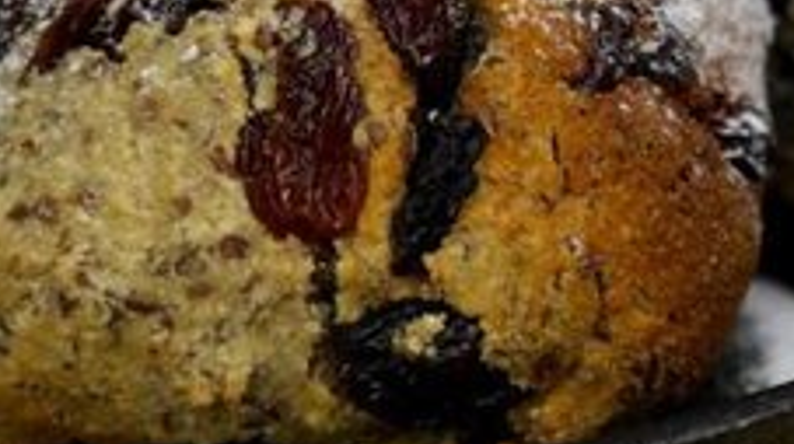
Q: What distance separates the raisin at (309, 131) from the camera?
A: around 10.9 inches
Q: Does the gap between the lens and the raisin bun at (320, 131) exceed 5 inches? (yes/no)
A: yes
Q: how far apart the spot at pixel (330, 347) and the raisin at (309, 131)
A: around 0.6 inches
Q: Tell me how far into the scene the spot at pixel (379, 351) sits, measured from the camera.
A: around 10.9 inches
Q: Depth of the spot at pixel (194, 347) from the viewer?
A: around 10.8 inches
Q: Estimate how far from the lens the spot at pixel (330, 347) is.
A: around 10.9 inches
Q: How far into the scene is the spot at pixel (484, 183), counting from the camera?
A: around 11.0 inches
